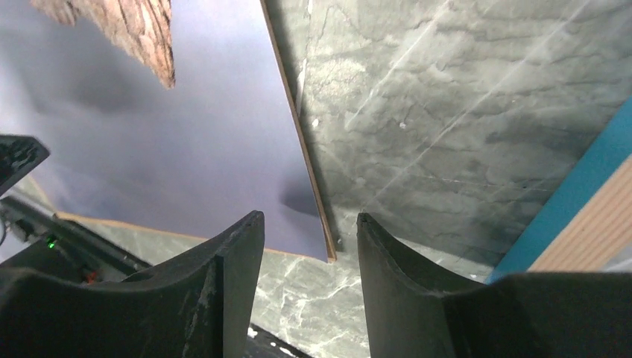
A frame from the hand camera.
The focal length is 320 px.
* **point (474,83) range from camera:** 102mm
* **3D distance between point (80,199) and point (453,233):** 300mm
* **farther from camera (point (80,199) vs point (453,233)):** point (80,199)
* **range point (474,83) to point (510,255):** 67mm
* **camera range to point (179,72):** 150mm
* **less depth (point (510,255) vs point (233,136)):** point (510,255)
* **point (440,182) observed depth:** 125mm
